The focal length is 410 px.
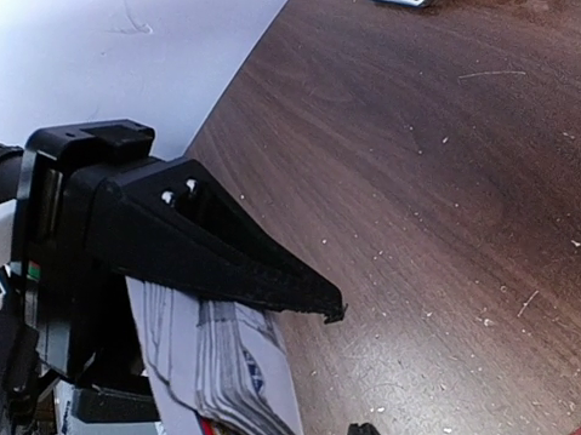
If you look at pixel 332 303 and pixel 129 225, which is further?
pixel 332 303

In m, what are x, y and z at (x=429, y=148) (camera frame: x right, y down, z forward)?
(0.102, -0.050, 0.286)

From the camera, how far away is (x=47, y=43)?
19.06 inches

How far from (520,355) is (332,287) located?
0.466ft

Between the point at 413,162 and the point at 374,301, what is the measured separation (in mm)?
105

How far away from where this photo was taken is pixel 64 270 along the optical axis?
103 mm

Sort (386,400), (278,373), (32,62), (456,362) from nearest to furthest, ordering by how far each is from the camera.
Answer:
1. (278,373)
2. (456,362)
3. (386,400)
4. (32,62)

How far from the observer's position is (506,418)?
18.8 centimetres

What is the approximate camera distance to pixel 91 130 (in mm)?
116

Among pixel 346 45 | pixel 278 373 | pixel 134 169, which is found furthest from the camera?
pixel 346 45

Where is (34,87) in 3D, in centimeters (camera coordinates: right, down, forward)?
(-38.3, -19.5, 51.5)

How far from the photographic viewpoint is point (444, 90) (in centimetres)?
29.1

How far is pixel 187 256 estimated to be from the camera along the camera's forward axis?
10.5cm

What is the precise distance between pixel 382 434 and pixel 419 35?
31.8 cm

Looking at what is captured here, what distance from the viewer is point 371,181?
12.54 inches

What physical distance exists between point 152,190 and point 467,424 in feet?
0.696

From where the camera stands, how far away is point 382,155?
318 mm

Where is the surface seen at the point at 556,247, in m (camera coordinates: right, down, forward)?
(0.150, 0.017, 0.200)

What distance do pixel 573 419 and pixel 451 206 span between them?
15.5 centimetres

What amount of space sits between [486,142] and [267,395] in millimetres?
238

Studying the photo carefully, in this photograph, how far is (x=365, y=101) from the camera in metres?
0.350

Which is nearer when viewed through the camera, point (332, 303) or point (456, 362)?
point (332, 303)

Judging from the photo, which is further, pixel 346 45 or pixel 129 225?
pixel 346 45
